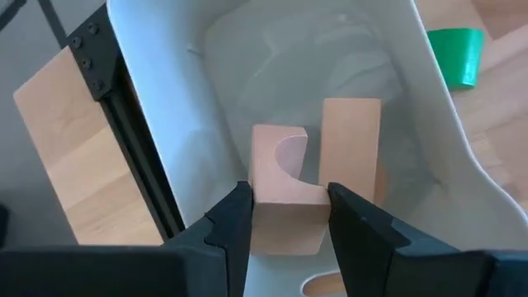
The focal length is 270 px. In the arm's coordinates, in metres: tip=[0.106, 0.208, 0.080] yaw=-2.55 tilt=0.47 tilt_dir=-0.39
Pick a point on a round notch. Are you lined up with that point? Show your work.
Round notch: pixel (285, 186)
Spot straight below the gripper: (291, 198)
Offset right in the picture ≈ -0.002 m
Offset up in the picture ≈ 0.005 m
Picture right, in the arm's axes = (cos(yaw), sin(yaw)) = (cos(-2.55), sin(-2.55)) = (-0.830, -0.558)
Picture up, in the arm's axes = (-sin(yaw), cos(yaw)) = (0.558, -0.830)
Move = offset right × picture right + offset up × picture up = -0.002 × (-0.830, -0.558) + 0.005 × (0.558, -0.830) = (0.004, -0.003) m
New position = tip + move = (0.106, 0.208) + (0.004, -0.003) = (0.110, 0.205) m
Distance to move = √(0.004² + (-0.003)²) = 0.005 m
Lined up (within 0.02 m)? 0.005 < 0.02, so yes
